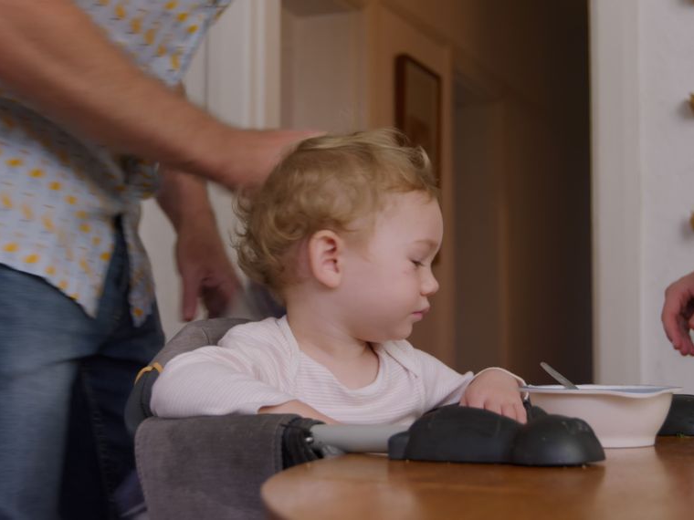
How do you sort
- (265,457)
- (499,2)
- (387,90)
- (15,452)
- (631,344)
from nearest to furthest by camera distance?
(265,457), (15,452), (631,344), (387,90), (499,2)

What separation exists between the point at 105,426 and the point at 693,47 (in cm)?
169

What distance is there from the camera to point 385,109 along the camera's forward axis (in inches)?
164

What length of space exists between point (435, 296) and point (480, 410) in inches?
149

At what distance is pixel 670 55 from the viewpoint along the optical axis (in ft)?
7.85

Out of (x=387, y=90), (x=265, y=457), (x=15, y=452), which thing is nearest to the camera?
(x=265, y=457)

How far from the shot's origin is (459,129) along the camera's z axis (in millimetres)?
5450

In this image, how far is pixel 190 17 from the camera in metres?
1.21

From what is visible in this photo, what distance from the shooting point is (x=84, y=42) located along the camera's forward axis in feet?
3.35

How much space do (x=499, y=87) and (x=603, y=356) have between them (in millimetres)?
3140

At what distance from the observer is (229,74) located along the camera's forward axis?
2.53 meters

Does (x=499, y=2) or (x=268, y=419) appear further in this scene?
(x=499, y=2)

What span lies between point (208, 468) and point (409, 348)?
20.8 inches

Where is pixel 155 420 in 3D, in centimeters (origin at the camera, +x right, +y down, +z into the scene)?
(-16, 14, 88)

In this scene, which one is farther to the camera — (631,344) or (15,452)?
(631,344)

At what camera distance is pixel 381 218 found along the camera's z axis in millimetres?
1212

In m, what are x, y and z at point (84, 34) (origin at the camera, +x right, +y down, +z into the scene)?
(-0.26, -0.22, 1.02)

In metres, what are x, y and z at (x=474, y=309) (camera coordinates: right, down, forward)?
(0.67, 0.26, 5.44)

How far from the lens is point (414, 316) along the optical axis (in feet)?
4.02

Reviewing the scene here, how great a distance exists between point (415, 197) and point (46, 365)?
1.52ft

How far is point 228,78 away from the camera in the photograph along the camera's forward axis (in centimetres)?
253

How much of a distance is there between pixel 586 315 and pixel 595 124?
4.42 m
